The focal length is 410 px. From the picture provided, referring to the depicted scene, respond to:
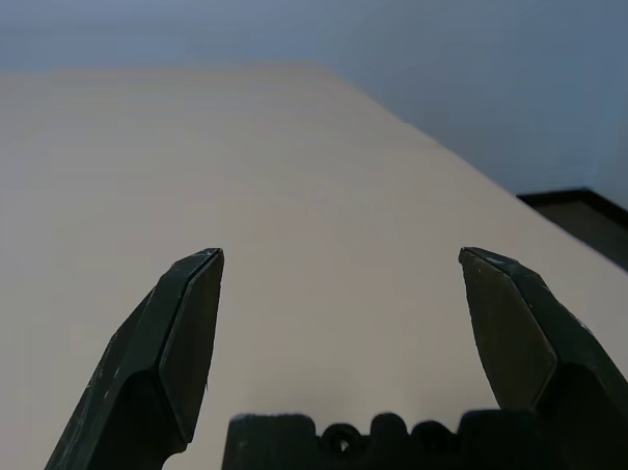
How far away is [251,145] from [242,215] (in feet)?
0.534

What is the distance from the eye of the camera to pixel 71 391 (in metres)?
0.190

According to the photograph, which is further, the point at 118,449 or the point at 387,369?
the point at 387,369

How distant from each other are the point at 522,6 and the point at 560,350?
4.294 ft

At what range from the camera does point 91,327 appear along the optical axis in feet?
0.740

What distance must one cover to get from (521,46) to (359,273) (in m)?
1.208

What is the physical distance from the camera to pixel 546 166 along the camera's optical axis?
1492 millimetres

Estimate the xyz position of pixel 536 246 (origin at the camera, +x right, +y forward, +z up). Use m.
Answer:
(0.161, 0.296, -0.008)

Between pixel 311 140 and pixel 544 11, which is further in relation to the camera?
pixel 544 11

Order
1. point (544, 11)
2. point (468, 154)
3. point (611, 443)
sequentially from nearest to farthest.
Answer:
point (611, 443) < point (544, 11) < point (468, 154)

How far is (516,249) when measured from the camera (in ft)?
0.964

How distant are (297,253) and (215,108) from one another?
40.0 cm

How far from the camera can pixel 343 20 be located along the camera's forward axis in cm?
95.7

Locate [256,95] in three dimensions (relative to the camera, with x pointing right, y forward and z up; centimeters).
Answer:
(-9.3, 66.7, 22.7)

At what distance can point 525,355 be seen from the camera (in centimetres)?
8.5

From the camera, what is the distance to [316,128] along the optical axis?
0.524 meters

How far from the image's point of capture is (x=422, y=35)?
1.053 meters

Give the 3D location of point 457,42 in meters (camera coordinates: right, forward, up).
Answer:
(0.384, 1.097, 0.518)

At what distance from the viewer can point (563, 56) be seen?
1.237 m

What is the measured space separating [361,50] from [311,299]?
3.043ft

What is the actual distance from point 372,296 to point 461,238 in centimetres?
10.0

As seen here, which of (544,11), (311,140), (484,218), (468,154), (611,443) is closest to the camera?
(611,443)

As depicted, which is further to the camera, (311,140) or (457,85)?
(457,85)
